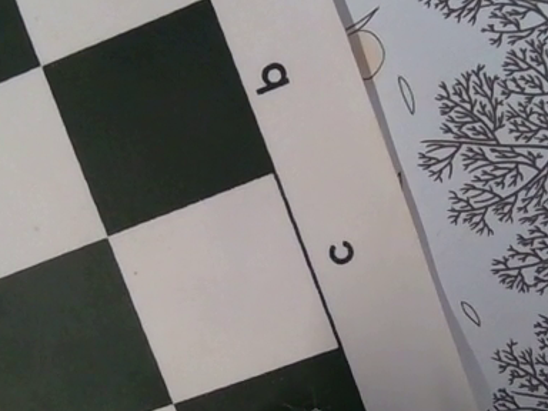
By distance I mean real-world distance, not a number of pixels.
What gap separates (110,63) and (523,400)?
107mm

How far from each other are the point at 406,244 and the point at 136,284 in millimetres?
55

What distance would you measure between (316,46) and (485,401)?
0.258 feet

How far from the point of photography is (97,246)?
126 millimetres

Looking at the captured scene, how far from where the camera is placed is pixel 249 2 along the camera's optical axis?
0.12 metres

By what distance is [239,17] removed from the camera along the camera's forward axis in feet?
0.41

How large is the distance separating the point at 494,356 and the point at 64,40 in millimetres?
108

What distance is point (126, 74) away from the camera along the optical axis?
0.412ft

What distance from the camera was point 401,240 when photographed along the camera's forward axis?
0.12 m

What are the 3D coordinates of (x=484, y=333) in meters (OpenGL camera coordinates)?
(0.042, -0.026, -0.121)

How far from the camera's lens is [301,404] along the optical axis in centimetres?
12.3

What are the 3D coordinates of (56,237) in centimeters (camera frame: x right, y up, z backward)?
(-4.5, -0.7, -12.6)

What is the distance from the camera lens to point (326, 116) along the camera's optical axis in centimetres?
12.3

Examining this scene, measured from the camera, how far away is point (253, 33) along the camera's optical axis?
0.12 metres

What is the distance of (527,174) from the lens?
12.1 cm

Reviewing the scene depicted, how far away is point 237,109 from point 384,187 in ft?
0.11

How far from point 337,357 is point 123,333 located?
4.4 cm

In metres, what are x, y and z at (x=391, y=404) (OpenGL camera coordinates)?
(0.024, -0.040, -0.120)
